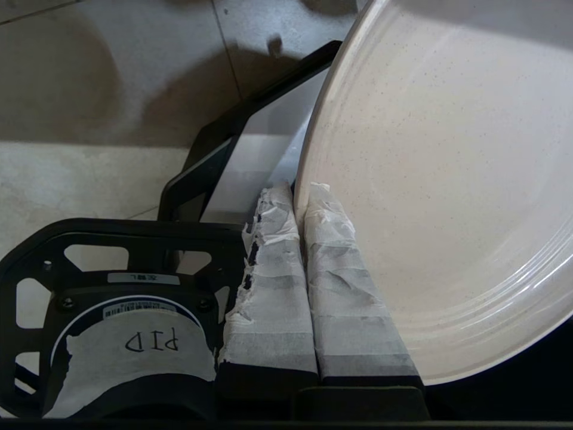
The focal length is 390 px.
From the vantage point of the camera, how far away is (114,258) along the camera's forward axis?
0.679 m

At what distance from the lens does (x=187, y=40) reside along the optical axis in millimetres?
593

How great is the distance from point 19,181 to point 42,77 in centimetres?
16.7

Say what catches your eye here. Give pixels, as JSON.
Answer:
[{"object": "cream plate", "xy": [467, 197]}]

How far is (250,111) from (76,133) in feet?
1.042

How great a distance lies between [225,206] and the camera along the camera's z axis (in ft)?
1.571

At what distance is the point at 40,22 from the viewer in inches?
20.38

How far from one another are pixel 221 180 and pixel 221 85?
24.4cm

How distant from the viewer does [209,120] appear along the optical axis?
0.658 m

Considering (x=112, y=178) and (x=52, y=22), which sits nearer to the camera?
(x=52, y=22)

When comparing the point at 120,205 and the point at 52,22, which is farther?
the point at 120,205

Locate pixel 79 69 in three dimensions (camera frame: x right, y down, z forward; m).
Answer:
(-0.306, -0.215, 0.558)

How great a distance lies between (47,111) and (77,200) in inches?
5.80

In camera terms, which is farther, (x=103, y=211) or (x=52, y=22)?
(x=103, y=211)

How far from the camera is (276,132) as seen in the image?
45.9cm

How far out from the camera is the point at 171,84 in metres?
0.611

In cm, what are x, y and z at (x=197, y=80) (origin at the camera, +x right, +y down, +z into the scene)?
(-14.4, -21.7, 62.4)

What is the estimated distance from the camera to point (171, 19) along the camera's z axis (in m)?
0.574
